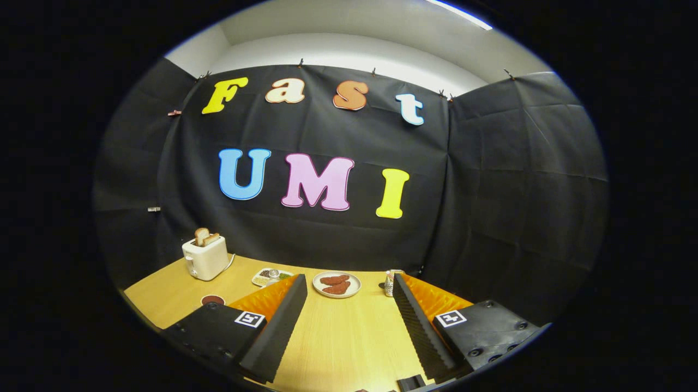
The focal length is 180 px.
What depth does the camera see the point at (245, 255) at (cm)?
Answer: 84.1 cm.
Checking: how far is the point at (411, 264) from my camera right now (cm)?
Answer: 100.5 cm.
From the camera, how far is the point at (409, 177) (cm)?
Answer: 95.0 cm.
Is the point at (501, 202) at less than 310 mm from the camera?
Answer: No.
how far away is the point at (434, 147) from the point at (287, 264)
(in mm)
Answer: 1158 mm.
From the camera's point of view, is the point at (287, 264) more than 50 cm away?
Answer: Yes.
